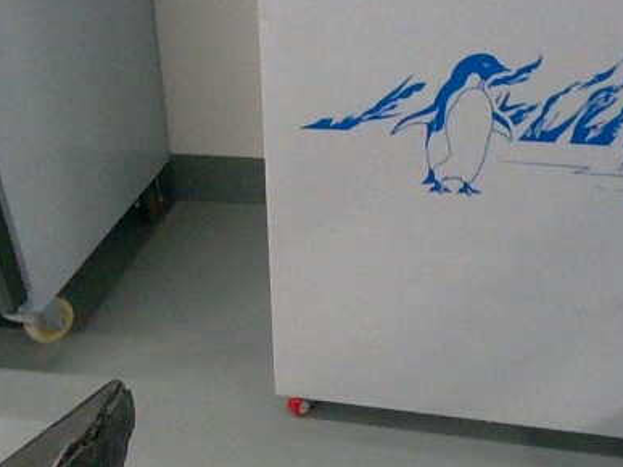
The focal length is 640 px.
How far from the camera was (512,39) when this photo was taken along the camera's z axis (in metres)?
0.49

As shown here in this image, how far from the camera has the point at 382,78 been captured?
53.0 cm

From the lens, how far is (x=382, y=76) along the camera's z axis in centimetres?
53.0

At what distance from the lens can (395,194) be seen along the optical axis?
57.5 cm

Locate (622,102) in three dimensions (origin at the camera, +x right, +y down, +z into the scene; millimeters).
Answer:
(245, -103, 505)

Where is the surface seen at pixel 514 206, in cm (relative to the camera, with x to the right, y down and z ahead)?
(17.7, -2.3, 55.7)

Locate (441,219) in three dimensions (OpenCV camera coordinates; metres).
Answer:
(0.118, -0.012, 0.581)

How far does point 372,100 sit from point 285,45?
8.4 cm

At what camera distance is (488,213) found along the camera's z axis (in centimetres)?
56.6

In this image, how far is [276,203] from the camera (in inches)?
24.14

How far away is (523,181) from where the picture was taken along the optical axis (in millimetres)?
545

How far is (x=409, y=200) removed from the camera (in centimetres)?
57.6

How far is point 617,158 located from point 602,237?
2.87 inches

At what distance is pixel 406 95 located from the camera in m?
0.54
